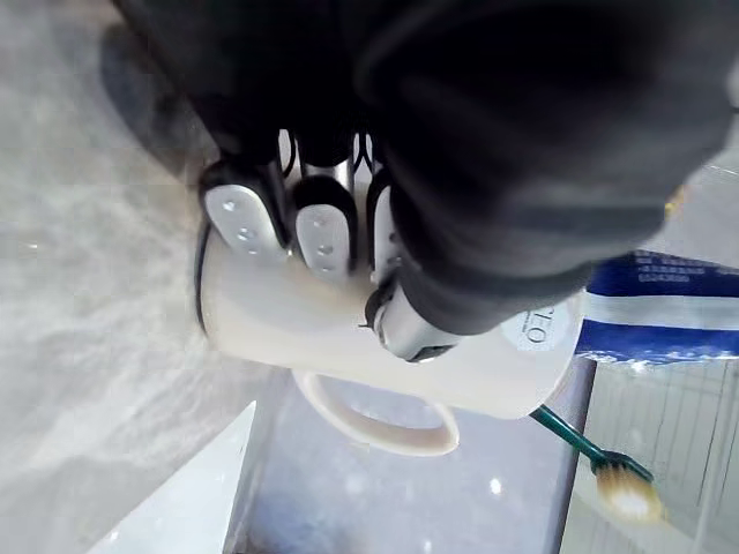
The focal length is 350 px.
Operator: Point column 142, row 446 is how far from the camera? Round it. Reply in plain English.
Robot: 5 inches.
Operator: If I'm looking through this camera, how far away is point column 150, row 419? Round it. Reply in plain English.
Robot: Its depth is about 5 inches.
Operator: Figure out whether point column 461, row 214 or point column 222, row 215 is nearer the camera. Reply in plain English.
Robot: That would be point column 461, row 214.
